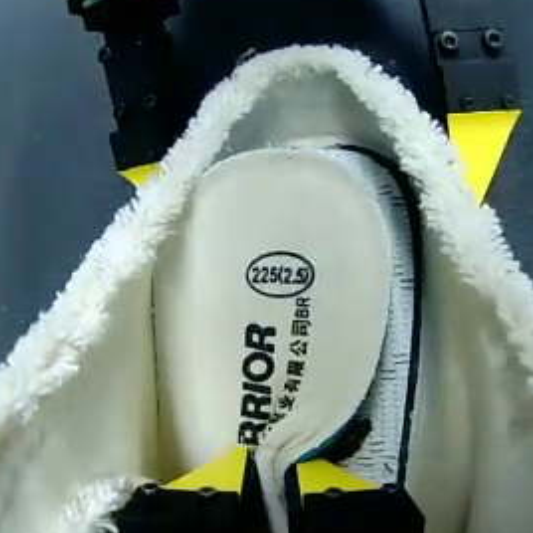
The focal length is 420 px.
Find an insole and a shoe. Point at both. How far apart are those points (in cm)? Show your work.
Insole: at (275, 265), depth ≈ 9.2 cm
Shoe: at (301, 303), depth ≈ 9.2 cm
Difference across the image ≈ 1.0 cm
Depth difference = 9.2 - 9.2 = 0.0 cm
Distance = √(difference across the image² + depth difference²) = √(1.0² + 0.0²) = 1.0 cm
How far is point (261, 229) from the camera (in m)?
0.092
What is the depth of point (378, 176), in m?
0.097
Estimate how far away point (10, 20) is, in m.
0.202
